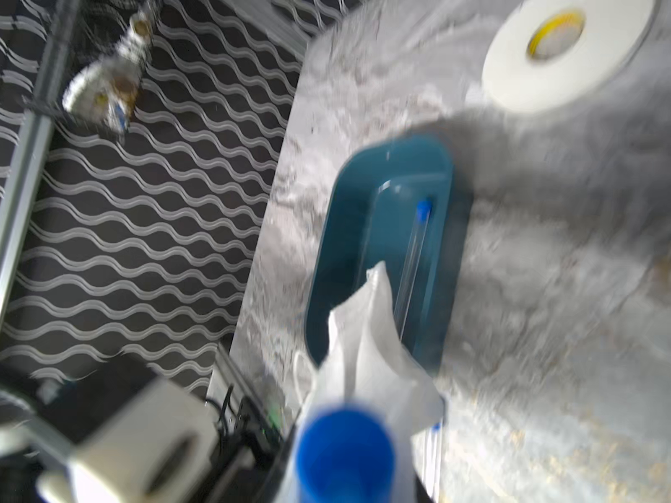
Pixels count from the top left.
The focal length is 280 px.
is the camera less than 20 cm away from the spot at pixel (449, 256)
no
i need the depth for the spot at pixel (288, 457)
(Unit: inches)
2.6 in
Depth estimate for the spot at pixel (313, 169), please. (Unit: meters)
0.528 m
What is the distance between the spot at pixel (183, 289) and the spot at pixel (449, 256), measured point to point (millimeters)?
599 mm
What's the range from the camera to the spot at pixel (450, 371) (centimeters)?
26.7 cm
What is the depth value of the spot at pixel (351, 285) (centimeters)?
37.7 cm
